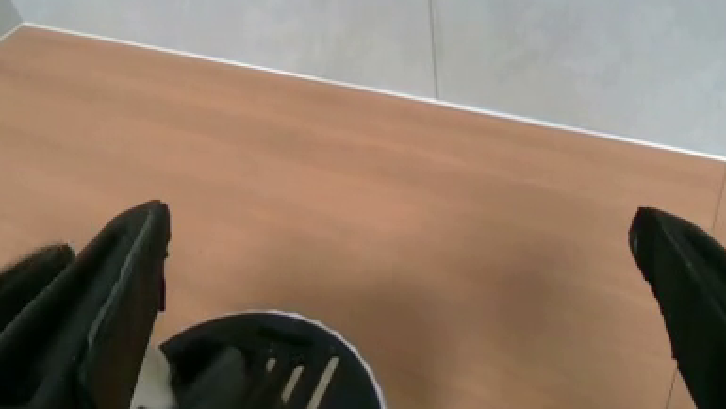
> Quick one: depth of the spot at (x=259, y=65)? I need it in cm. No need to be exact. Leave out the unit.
82
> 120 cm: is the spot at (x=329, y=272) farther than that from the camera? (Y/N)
N
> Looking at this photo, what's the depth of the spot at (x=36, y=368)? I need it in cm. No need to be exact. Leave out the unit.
9
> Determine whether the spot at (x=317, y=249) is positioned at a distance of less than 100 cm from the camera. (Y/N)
Y
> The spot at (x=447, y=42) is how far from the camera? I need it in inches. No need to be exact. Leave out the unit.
25
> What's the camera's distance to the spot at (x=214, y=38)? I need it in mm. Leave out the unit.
825
